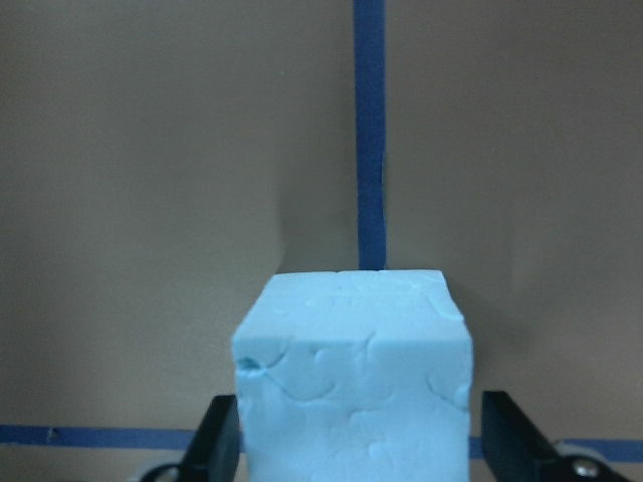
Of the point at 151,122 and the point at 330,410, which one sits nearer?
the point at 330,410

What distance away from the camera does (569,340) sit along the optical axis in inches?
6.61

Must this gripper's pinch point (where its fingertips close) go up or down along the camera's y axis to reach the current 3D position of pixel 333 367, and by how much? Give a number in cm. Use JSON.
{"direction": "up", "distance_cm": 2.8}

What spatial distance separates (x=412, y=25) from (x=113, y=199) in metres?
0.125

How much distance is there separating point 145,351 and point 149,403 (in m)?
0.023

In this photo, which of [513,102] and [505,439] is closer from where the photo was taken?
[505,439]

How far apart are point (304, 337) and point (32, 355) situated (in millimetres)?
145

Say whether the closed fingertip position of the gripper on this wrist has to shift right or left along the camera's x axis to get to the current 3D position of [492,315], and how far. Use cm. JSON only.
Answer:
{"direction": "right", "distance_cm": 4.9}

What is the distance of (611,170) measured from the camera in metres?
0.155

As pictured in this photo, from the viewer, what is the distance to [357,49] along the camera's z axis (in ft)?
0.515

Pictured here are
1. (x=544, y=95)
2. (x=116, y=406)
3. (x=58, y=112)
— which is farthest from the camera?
(x=116, y=406)

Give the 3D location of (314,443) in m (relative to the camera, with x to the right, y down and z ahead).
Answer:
(-0.002, 0.051, 0.117)

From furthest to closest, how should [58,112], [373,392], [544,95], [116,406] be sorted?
[116,406], [58,112], [544,95], [373,392]

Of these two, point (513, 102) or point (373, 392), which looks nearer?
point (373, 392)

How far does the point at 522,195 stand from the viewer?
160 mm

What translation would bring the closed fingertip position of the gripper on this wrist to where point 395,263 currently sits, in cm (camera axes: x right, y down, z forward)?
(1.4, -5.0, 0.9)

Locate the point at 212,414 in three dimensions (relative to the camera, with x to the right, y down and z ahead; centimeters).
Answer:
(-3.2, 5.0, 13.6)

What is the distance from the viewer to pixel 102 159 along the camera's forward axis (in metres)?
0.175

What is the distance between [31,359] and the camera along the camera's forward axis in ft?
0.643

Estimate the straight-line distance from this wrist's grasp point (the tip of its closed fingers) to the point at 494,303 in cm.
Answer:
6.2

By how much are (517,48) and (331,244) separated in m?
0.090

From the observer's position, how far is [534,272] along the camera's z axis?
0.164 meters

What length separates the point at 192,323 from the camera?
0.184m

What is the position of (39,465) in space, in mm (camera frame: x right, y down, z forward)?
(-126, 99, 206)

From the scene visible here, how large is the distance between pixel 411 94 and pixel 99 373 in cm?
16.5

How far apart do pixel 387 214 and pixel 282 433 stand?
0.083m

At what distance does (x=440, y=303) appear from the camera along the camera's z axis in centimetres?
13.5
